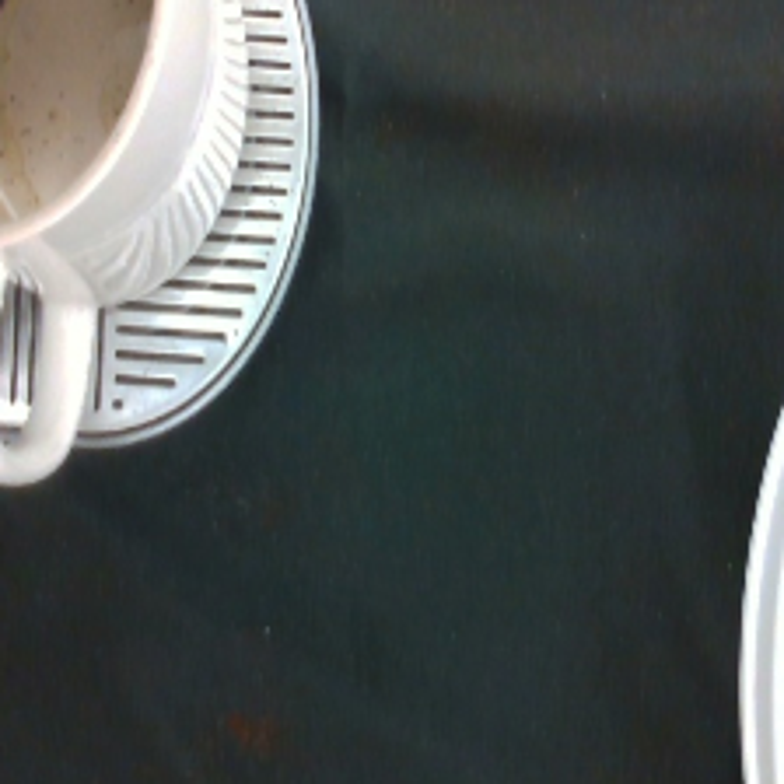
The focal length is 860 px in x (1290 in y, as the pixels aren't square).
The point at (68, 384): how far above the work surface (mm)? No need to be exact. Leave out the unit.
47
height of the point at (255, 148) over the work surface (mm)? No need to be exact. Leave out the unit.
23
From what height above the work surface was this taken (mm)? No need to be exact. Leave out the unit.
315
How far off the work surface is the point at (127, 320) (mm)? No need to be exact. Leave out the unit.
22
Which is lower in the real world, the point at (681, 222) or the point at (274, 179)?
point at (681, 222)
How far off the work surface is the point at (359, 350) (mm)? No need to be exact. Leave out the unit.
0
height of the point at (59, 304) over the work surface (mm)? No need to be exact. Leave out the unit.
51
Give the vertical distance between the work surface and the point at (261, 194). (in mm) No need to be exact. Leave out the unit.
22
